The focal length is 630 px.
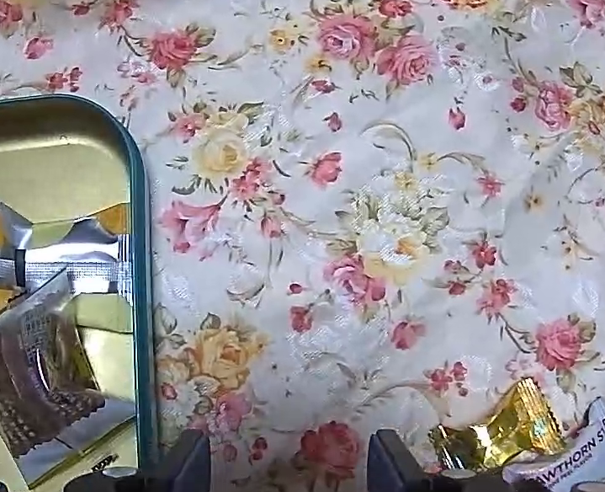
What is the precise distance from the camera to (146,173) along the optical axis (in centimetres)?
26.4

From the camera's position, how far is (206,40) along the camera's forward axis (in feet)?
0.91

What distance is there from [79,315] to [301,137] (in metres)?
0.12

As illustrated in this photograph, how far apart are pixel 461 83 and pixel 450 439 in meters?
0.16

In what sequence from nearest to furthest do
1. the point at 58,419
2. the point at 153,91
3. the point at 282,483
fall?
1. the point at 58,419
2. the point at 282,483
3. the point at 153,91

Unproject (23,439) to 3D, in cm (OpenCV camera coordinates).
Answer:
(-10.7, 7.3, 21.7)

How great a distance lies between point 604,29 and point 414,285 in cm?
17.4

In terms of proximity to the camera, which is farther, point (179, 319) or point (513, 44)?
point (513, 44)

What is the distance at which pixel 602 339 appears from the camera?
10.01 inches

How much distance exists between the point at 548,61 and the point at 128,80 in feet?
0.66

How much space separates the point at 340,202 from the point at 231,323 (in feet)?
0.22

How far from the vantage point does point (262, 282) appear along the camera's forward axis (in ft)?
0.84

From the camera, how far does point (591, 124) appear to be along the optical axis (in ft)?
0.92

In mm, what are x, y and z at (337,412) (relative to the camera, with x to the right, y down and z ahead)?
(14, 66, 246)

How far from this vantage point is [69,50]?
0.906 feet

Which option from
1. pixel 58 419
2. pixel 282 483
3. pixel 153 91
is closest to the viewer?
pixel 58 419

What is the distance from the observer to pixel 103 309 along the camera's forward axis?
9.43 inches

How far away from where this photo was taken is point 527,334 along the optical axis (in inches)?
10.08

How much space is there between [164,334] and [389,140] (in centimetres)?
12.7

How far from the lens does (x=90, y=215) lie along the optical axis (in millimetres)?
256

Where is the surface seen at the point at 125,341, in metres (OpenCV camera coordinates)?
(-0.071, 0.038, 0.244)

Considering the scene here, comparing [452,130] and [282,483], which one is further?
[452,130]

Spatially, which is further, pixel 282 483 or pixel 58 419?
pixel 282 483
